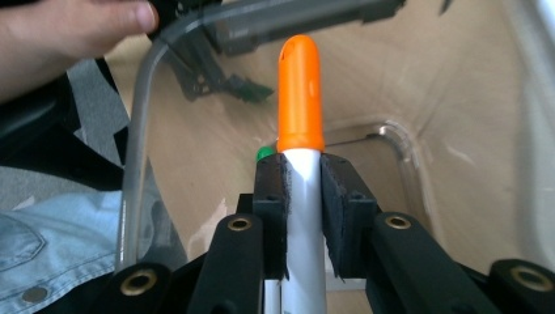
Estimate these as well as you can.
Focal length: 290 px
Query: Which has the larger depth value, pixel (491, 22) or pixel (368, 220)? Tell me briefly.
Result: Pixel (491, 22) sits farther back.
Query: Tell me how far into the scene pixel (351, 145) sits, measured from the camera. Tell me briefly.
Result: It's roughly 23.1 cm from the lens.
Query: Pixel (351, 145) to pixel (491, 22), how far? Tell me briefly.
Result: Close to 14.8 cm.
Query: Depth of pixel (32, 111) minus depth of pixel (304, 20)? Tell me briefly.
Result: 15.4 cm, approximately.
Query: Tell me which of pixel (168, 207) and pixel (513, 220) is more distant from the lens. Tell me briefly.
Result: Pixel (168, 207) is deeper.
